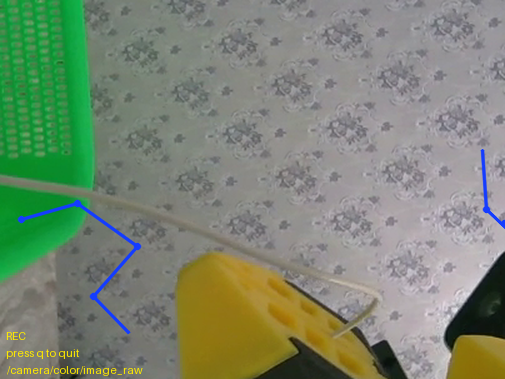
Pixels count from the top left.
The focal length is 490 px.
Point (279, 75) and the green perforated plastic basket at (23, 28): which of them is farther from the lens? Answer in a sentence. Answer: Between the green perforated plastic basket at (23, 28) and point (279, 75), the one that lies farther from the camera is point (279, 75).
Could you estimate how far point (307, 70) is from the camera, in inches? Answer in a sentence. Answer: The scene depth at point (307, 70) is 24.4 in.
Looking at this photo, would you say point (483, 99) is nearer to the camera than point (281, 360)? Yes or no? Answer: No.
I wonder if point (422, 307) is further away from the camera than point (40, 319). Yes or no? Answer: Yes.
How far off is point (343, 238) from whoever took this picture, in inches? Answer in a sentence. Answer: From where the picture was taken, point (343, 238) is about 24.5 in away.
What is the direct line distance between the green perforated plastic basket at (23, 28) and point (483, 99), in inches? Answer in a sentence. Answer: Point (483, 99) lies at a distance from the green perforated plastic basket at (23, 28) of about 20.3 in.
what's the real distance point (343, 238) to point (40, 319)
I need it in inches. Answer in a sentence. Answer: The distance from point (343, 238) to point (40, 319) is 14.5 in.
